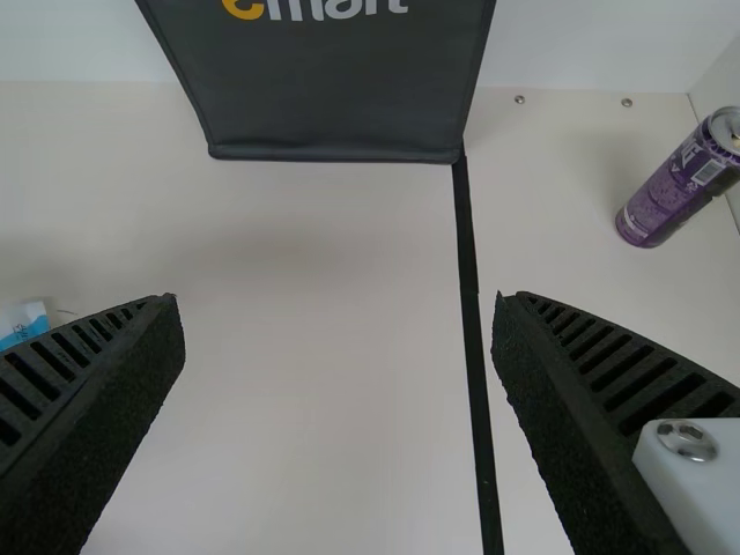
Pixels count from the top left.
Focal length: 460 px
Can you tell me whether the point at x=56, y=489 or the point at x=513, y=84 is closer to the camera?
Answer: The point at x=56, y=489
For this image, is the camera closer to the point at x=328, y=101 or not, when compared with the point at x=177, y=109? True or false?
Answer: True
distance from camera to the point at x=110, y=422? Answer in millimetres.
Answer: 80mm
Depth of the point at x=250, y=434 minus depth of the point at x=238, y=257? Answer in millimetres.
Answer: -75mm
